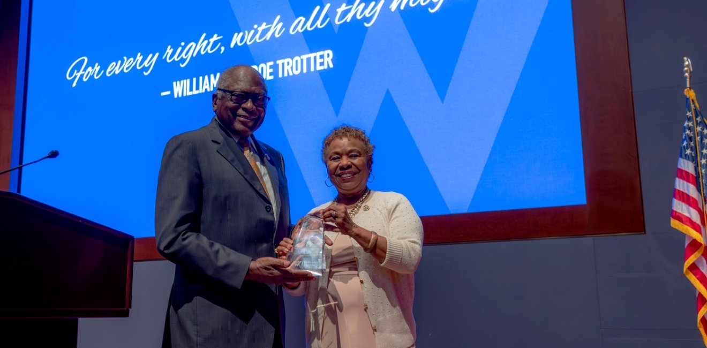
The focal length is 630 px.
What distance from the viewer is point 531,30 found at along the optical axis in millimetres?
2775

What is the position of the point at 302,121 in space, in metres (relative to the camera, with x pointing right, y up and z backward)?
(-0.27, 0.28, -3.32)

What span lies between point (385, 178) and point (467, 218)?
46 centimetres

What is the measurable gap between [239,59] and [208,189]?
66.3 inches

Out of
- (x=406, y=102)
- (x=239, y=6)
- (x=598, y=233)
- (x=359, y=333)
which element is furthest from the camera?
(x=239, y=6)

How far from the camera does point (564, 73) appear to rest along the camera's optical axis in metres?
2.68

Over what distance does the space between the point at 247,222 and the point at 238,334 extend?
14.1 inches

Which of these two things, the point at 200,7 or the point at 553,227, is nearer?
the point at 553,227

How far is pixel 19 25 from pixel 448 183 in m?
3.25

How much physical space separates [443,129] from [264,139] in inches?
40.3

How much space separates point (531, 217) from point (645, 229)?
0.44 m

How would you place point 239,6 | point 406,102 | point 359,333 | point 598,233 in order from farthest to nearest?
point 239,6 → point 406,102 → point 598,233 → point 359,333

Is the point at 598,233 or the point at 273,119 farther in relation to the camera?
the point at 273,119

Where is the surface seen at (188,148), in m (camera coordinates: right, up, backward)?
(-0.55, 0.08, -2.08)

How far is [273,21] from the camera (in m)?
3.53

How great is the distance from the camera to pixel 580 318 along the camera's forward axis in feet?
8.17

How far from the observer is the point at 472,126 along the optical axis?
2.87m

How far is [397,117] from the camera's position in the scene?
304cm

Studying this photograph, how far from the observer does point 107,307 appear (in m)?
1.89

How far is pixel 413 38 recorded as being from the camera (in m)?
3.07

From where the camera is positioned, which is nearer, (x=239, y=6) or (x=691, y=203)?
(x=691, y=203)

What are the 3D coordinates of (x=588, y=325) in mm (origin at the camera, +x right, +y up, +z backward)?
(930, -598, -2473)

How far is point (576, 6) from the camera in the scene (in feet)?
8.84
